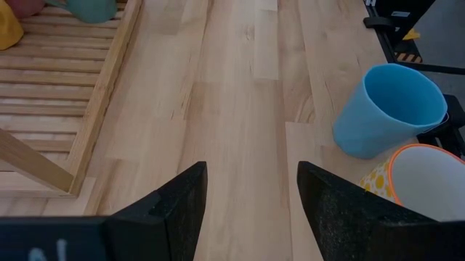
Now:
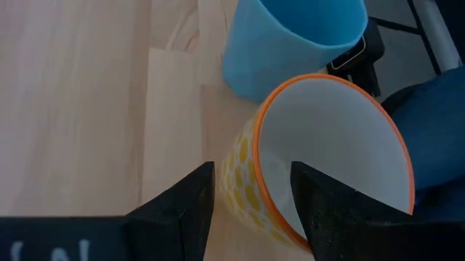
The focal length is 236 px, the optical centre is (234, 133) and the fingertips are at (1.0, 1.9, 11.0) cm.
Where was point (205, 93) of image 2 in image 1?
[323, 151]
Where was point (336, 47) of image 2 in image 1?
[424, 126]
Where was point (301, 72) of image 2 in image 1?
[398, 140]
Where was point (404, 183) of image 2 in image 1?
out of view
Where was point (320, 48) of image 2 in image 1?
[413, 128]
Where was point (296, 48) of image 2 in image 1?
[395, 127]
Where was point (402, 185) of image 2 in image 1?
out of view
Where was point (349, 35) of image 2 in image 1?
[433, 117]
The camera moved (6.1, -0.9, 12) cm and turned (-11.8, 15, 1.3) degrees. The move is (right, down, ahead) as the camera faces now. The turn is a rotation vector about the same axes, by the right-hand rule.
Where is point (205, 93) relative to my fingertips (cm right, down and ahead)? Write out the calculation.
Match in image 1: (323, 151)
Lens distortion: small
Without the rotation = (323, 151) rotated by (11.8, -15, -1.3) degrees = (257, 101)
Shift in x = 257 − 205 = 52 px
Pixels from centre = 257 − 234 = 23 px
Depth = (focal length × move right − pixels from centre × move ahead) ÷ shift = (236 × 6.1 − 23 × 12) ÷ 52 = (1439.6 − 276) ÷ 52 = 1163.6 ÷ 52 = 22.4 cm
Right of the camera = (x − centre x) × depth ÷ focal length = (205 − 234) × 22.4 ÷ 236 = -2.8 cm
Down from the camera = (y − centre y) × depth ÷ focal length = (93 − 133) × 22.4 ÷ 236 = -3.8 cm
From the fingertips = (right, down, depth) − fingertips = (-2.8, -3.8, 22.4) − (1.0, 1.9, 11.0) = (-3.8, -5.7, 11.4) cm
Between the fingers? no
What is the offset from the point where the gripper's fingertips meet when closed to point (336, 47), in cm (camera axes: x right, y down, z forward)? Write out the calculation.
Match in image 1: (424, 126)
Lens distortion: small
Without the rotation = (424, 126) rotated by (11.8, -15, -1.3) degrees = (341, 78)
Shift in y = 78 − 47 = 31 px
Pixels from centre = 78 − 133 = -55 px
Depth = (focal length × move down − pixels from centre × move ahead) ÷ shift = (236 × (-0.9) − (-55) × 12) ÷ 31 = (-212.4 − (-660)) ÷ 31 = 447.6 ÷ 31 = 14.4 cm
Right of the camera ≈ 6.4 cm
Down from the camera ≈ -5.4 cm
From the fingertips = (right, down, depth) − fingertips = (6.4, -5.4, 14.4) − (1.0, 1.9, 11.0) = (5.4, -7.3, 3.4) cm
Between the fingers? no
